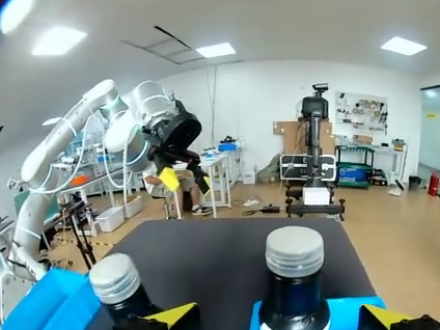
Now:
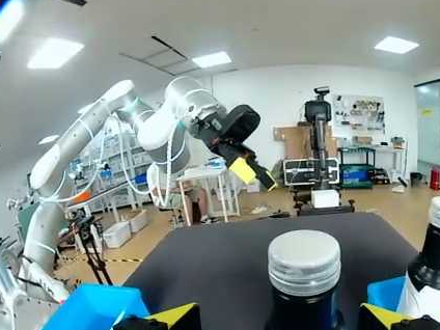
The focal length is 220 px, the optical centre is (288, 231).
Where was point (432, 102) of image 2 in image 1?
[437, 106]
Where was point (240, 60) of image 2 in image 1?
[243, 52]
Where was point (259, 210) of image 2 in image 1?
[251, 202]
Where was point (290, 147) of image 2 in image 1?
[287, 142]
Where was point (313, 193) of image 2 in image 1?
[305, 190]
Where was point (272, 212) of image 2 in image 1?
[263, 205]
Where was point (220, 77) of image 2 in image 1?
[224, 68]
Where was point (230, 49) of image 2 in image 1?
[235, 41]
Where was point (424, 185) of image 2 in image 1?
[423, 189]
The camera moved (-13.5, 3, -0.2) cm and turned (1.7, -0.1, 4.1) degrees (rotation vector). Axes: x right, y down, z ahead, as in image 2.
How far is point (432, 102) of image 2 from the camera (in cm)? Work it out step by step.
In image 1: (437, 106)
Lens distortion: too large to triangulate
Depth by eye ≈ 314.0 cm
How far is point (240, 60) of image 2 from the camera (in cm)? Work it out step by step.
In image 1: (243, 52)
Lens distortion: too large to triangulate
Depth by eye ≈ 294.2 cm
